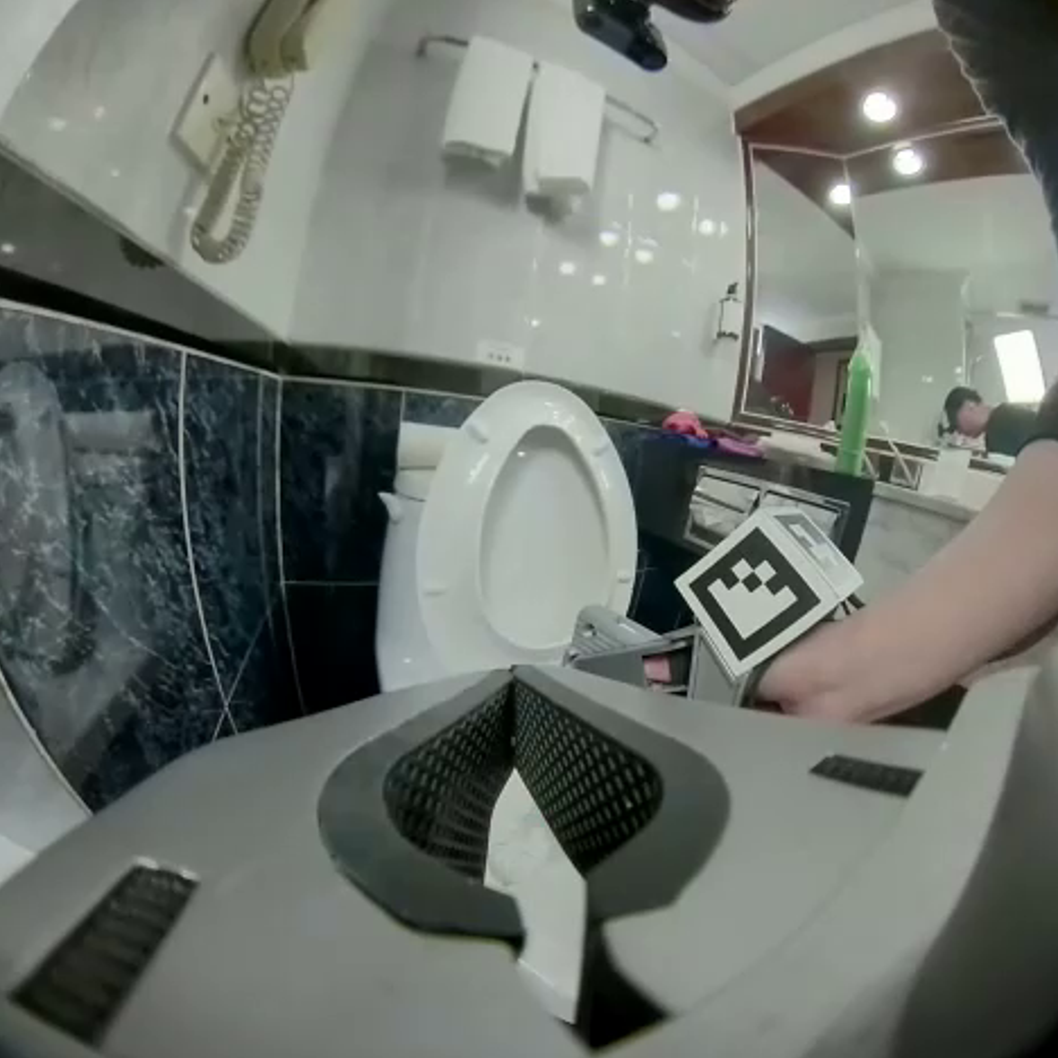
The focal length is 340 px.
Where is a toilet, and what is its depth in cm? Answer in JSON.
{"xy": [509, 512], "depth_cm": 50.4}
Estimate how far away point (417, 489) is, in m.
0.541
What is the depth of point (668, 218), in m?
0.702
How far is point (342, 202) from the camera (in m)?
0.478
